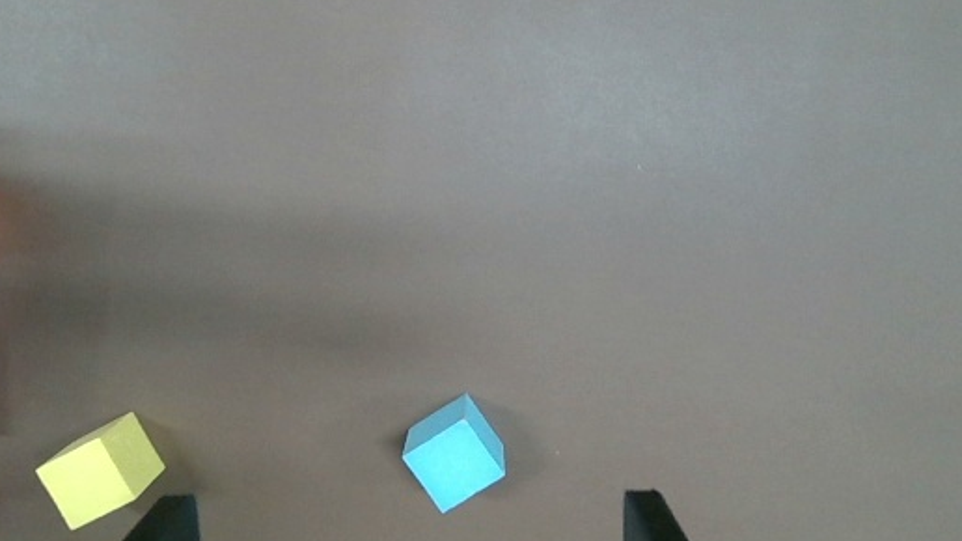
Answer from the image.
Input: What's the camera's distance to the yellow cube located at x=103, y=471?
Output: Looks like 58.4 centimeters.
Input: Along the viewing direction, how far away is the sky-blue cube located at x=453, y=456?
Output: Depth: 57.6 centimeters.
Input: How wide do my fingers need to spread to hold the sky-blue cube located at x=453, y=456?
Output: Around 7.3 centimeters, I'd say.
